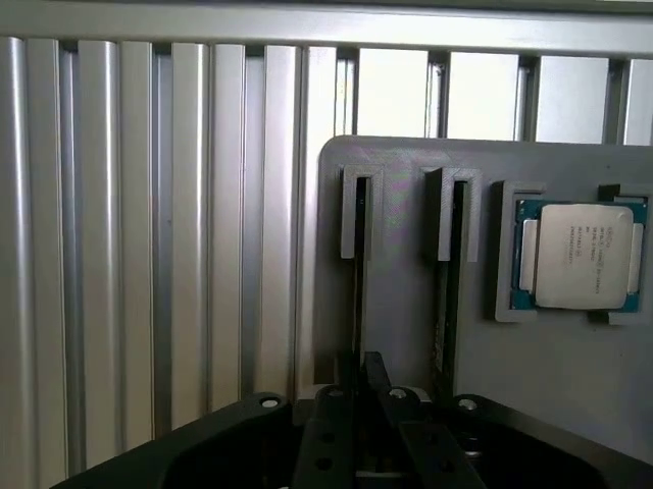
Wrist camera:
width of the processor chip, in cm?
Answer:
About 5cm
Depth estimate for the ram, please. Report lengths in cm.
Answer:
About 17cm
